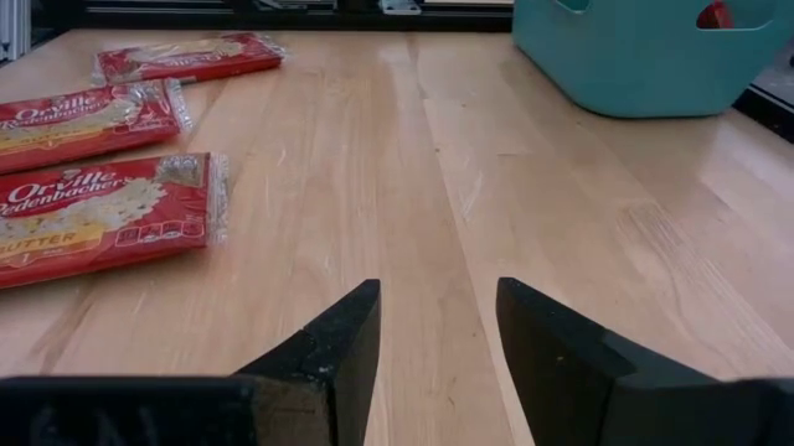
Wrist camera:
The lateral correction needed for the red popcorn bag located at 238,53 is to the left.
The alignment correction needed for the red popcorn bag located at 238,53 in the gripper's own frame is 0.18 m to the left and 0.08 m up.
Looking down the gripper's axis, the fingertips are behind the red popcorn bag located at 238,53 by 0.35 m.
